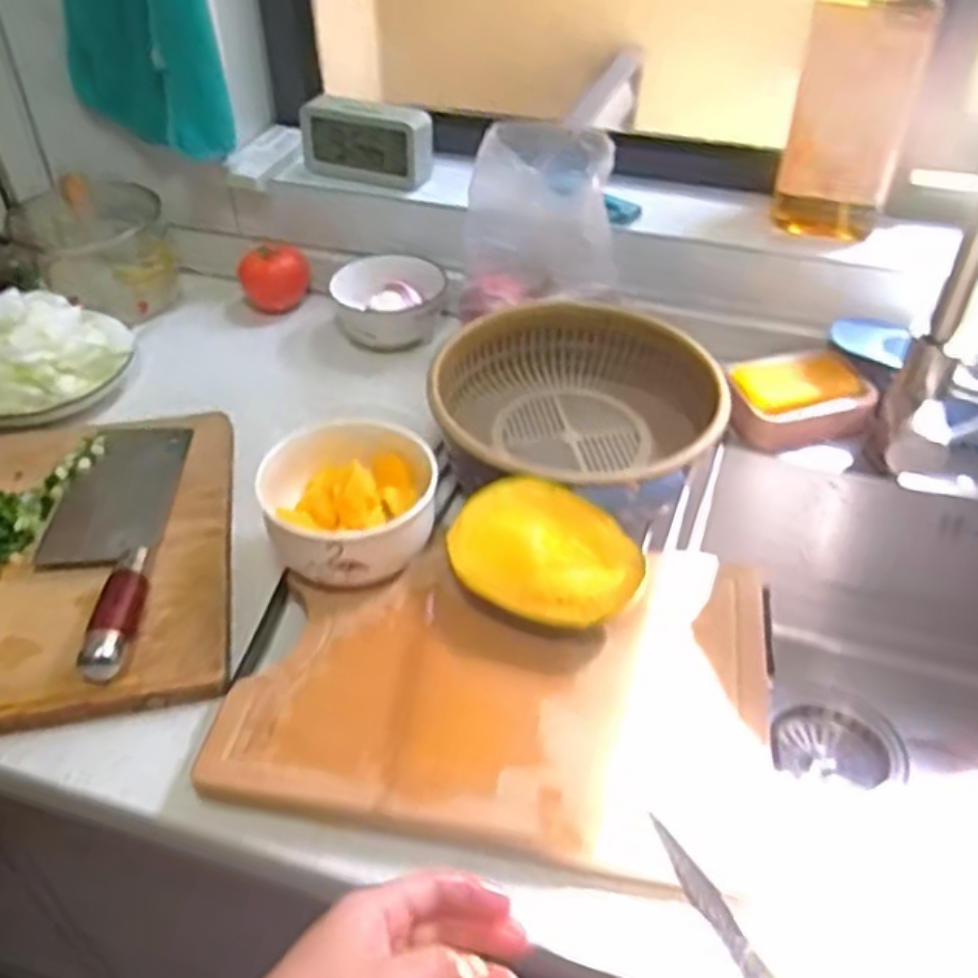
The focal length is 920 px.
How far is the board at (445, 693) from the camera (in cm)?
60.6
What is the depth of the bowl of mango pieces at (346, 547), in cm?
66.4
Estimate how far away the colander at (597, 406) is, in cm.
74.8
